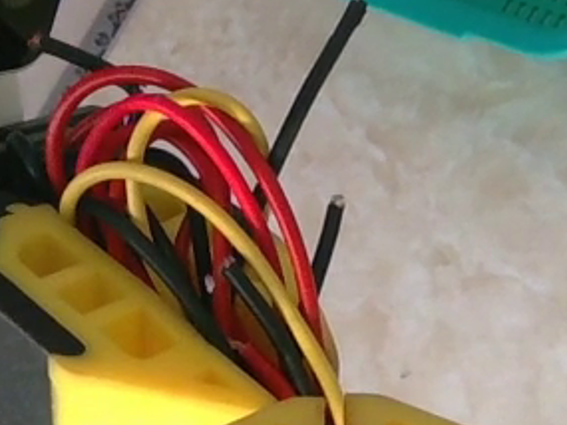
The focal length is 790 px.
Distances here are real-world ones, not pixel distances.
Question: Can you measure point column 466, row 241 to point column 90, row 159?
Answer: About 32.3 centimeters.

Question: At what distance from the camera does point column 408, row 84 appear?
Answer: About 48.7 centimeters.

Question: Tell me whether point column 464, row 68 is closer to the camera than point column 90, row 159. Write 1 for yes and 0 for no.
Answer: 0

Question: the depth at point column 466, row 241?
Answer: About 43.7 centimeters.

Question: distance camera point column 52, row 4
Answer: About 15.6 centimeters.

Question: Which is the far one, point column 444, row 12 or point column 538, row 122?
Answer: Point column 538, row 122.

